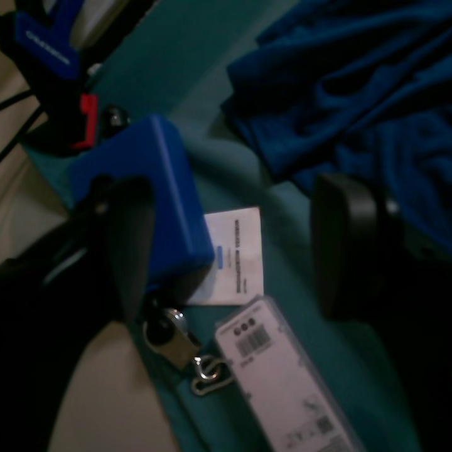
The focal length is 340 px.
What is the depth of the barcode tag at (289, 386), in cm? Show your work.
Physical size ≈ 4.9 cm
Edges: (252, 409), (317, 370)
Size in the image = √((317 - 252)² + (409 - 370)²) = 76 px
Depth = focal length · physical size / size in the image = 340 · 4.9 / 76 = 21.9 cm
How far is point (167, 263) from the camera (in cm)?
24.0
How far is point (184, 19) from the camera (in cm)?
32.0
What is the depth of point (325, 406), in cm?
19.9
